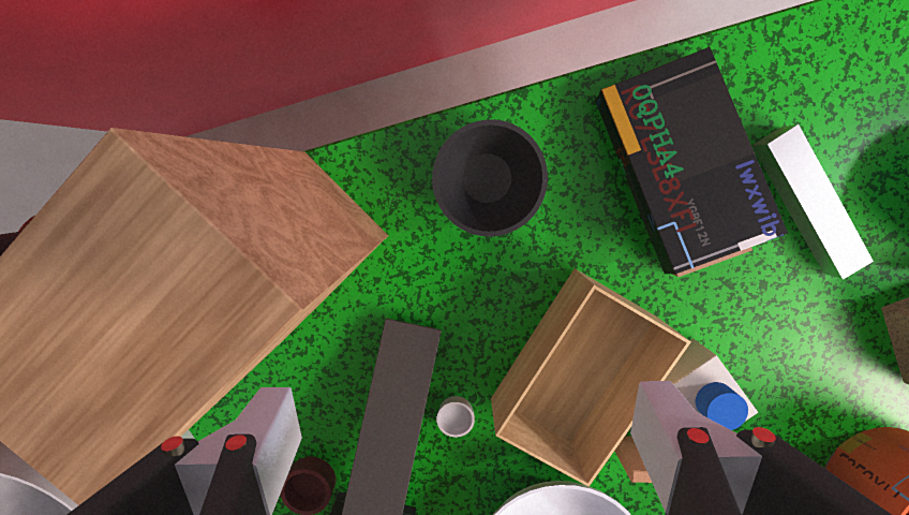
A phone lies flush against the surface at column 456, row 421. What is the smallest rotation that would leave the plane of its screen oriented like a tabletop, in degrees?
1

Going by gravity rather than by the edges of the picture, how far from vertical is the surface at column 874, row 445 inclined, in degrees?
3

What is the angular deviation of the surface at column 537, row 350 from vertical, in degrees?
0

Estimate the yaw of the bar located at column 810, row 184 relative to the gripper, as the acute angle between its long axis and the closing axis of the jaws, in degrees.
57

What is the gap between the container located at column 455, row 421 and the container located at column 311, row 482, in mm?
107

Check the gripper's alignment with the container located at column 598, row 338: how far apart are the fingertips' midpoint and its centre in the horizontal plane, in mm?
129

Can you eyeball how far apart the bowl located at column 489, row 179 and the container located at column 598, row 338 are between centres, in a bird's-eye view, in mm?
169

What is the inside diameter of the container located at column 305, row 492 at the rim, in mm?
36

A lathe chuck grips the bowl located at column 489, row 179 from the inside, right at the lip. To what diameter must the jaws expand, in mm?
76

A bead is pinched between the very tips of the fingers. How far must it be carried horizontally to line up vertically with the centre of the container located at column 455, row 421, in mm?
139

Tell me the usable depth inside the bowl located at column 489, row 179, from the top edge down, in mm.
36

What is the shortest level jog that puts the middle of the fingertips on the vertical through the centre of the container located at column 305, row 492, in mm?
245

